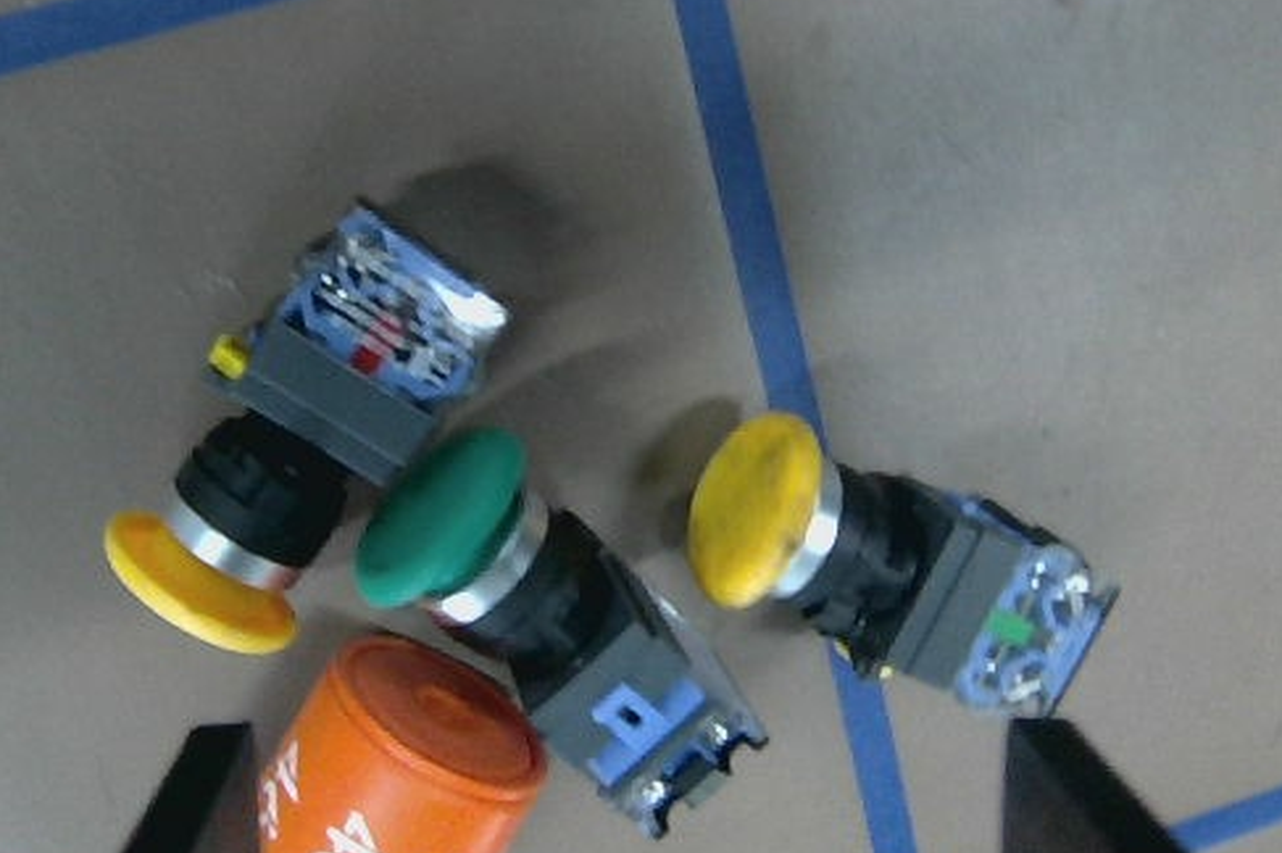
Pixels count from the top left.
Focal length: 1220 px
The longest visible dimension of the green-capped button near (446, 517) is 37 millimeters.
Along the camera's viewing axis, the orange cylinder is 207 millimeters out.
